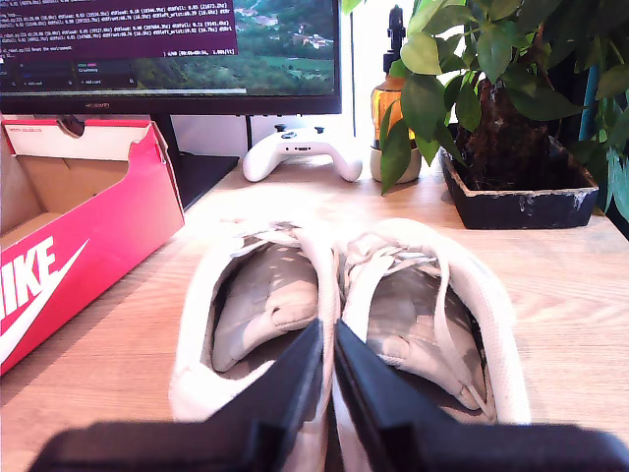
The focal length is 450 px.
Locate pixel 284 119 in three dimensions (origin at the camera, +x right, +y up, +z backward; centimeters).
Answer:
(-4.6, 14.9, -57.2)

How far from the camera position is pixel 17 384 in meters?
0.30

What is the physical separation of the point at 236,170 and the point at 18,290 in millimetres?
350

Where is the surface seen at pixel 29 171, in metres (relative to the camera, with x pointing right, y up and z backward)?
(-0.329, 0.073, -0.510)

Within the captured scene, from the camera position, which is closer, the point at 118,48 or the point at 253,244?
the point at 253,244

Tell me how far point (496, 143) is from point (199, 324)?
365mm

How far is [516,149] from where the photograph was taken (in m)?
0.46

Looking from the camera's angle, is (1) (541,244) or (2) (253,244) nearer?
(2) (253,244)

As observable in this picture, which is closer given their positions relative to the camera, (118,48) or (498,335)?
(498,335)

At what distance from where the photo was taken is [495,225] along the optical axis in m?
0.43

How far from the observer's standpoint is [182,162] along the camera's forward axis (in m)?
0.64

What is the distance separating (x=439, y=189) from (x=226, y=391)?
397 millimetres

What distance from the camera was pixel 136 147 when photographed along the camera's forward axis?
0.40 metres

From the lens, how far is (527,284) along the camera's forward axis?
1.169 ft

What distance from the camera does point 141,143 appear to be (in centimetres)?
40.2

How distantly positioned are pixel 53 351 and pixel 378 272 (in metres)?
0.26

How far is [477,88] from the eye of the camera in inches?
16.75

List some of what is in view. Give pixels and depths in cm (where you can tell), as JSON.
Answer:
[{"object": "white game controller", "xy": [299, 151], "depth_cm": 57.9}, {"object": "potted plant", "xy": [492, 108], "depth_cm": 43.7}, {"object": "white shoes", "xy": [345, 316]}, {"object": "wooden desk", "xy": [580, 285], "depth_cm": 35.0}]
